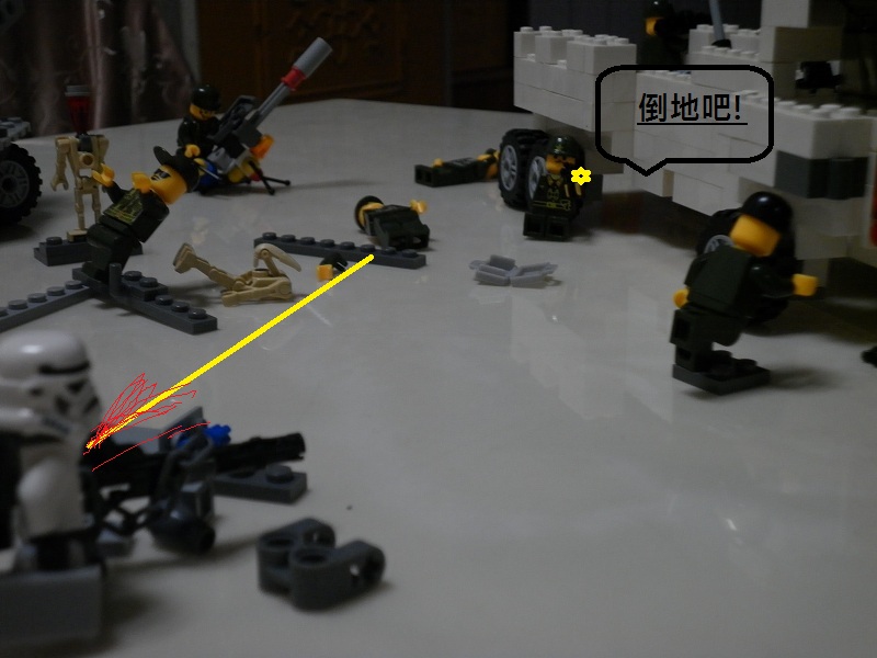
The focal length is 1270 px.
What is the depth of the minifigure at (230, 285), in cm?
37.8
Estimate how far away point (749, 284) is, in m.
0.29
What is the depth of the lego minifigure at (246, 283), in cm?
37.8
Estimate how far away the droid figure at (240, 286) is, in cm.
37.8
